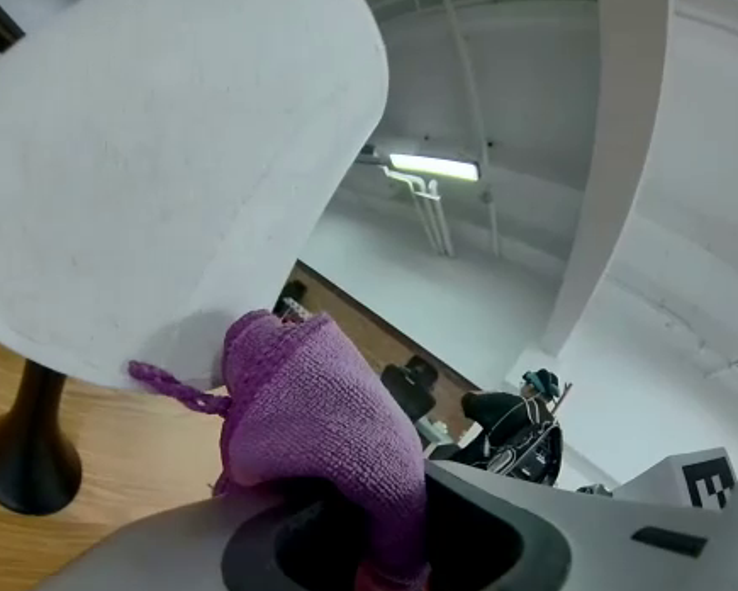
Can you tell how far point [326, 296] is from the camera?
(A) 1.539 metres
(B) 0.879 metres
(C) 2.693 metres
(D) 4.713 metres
D

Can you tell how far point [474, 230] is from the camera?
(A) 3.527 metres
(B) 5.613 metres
A

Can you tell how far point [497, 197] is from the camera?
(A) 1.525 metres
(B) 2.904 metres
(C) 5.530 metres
B

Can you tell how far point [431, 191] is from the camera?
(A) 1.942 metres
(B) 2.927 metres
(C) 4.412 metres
B

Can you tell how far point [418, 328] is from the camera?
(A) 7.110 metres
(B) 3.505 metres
B

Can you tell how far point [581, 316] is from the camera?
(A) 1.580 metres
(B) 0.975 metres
A

